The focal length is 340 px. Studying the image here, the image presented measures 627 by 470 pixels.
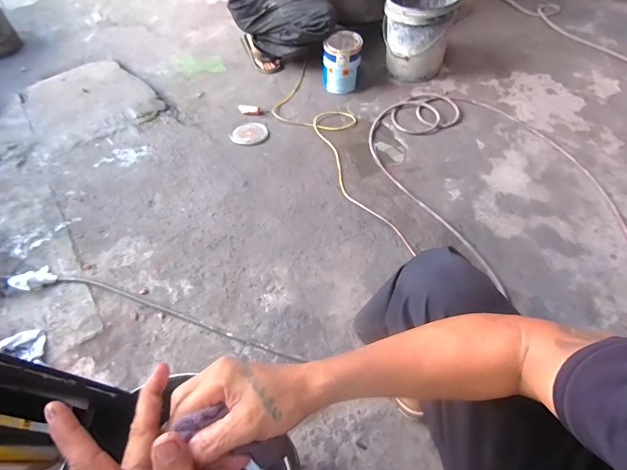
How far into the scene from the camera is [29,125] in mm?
1434

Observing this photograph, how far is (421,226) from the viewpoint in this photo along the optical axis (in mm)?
1119

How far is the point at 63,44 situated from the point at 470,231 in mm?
2400

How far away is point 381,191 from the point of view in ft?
3.996

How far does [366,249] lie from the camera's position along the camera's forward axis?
42.81 inches

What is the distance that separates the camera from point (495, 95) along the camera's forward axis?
1.469m

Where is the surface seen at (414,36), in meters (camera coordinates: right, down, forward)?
(0.404, -0.795, 1.374)

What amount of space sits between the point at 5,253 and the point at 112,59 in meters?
1.259

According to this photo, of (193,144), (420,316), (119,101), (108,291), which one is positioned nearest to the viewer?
(420,316)

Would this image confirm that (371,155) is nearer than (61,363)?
No

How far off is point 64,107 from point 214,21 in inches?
39.11

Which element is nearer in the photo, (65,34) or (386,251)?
(386,251)

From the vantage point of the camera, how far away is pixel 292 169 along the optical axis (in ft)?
4.207

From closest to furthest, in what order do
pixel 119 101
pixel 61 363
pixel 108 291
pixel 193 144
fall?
pixel 61 363, pixel 108 291, pixel 193 144, pixel 119 101

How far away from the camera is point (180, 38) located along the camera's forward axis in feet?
6.202

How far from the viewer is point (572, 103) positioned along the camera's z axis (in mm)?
1391

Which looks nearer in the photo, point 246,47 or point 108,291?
point 108,291

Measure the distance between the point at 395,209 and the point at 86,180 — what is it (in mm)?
1135

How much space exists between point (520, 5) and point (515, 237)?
1.484m

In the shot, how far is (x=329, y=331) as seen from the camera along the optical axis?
0.921 m

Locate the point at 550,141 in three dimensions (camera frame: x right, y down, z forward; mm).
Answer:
(889, -352, 1293)

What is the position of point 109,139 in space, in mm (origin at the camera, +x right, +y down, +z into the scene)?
(-842, -393, 1375)

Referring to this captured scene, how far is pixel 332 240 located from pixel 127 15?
2129 mm
